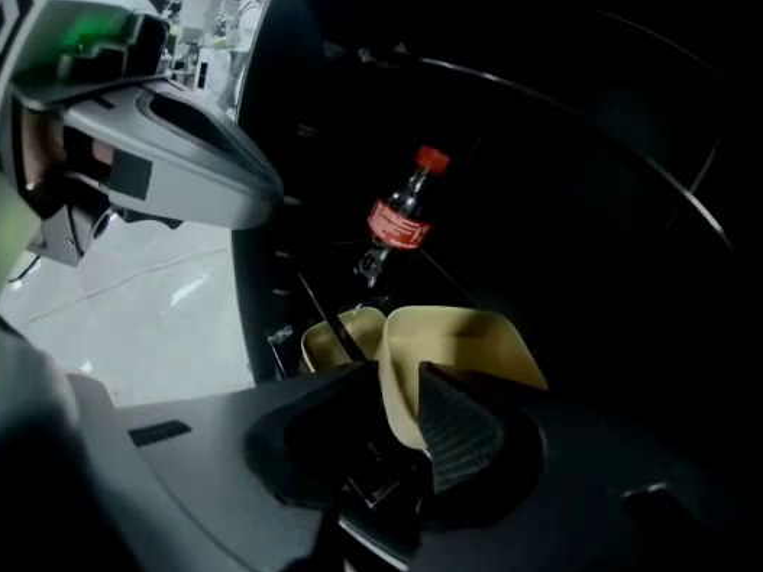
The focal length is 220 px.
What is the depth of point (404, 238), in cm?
19.6
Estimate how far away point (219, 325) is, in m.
0.492
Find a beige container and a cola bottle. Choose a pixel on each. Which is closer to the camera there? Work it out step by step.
Beige container: at (320, 346), depth ≈ 31.9 cm
Cola bottle: at (394, 222), depth ≈ 18.8 cm
Comparison: 18.8 < 31.9
Closer to the camera: cola bottle
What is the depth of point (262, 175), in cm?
9.1
